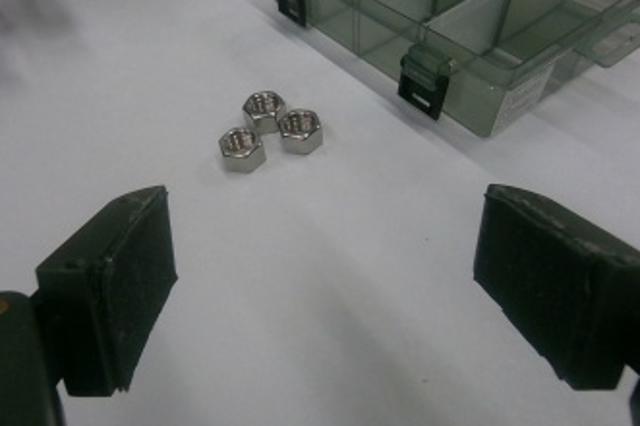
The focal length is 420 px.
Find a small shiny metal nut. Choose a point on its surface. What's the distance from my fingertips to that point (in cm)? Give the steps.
Where the fingertips would meet: at (328, 247), depth ≈ 11.2 cm
Small shiny metal nut: at (300, 124), depth ≈ 22.0 cm
Forward = object depth - fingertip depth = 22.0 - 11.2 = 10.8 cm
Right of the fingertips ≈ -0.6 cm
Down from the fingertips ≈ -5.7 cm
Straight-line distance = sqrt(forward^2 + right^2 + down^2) = sqrt(10.8^2 + (-0.6)^2 + (-5.7)^2) = 12.2 cm
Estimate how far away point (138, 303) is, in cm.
8.1
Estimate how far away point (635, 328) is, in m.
0.069
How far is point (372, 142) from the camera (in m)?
0.215
